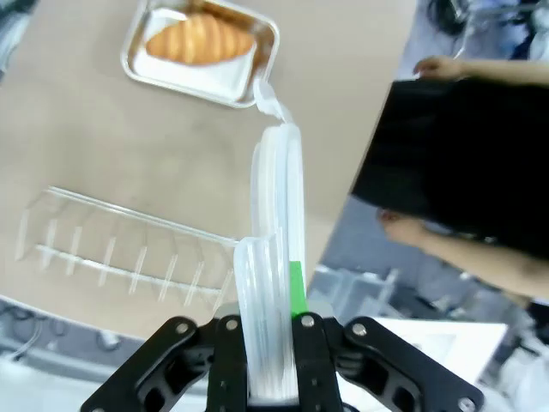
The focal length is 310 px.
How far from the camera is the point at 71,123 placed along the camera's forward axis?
0.341 m

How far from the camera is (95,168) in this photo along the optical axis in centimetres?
37.0

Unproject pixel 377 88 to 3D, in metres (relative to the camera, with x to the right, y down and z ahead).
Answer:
(0.185, -0.223, 0.508)

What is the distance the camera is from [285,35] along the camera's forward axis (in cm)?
42.1

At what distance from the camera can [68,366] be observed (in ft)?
3.986

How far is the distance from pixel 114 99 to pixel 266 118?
219 millimetres

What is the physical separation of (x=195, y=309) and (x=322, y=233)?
0.831ft

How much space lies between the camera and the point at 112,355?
4.479 feet

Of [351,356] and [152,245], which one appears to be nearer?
[351,356]

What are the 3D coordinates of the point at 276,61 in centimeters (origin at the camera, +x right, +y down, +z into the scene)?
(0.3, -22.6, 42.8)

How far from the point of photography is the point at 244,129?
439 millimetres

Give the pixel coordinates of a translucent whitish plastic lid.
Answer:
[276, 257]

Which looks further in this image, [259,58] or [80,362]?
[80,362]

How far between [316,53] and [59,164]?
0.416 m

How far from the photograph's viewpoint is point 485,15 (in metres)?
1.528

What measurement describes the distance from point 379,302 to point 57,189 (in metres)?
1.875

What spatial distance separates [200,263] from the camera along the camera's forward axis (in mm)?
466

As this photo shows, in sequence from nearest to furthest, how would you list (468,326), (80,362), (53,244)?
(53,244) < (468,326) < (80,362)
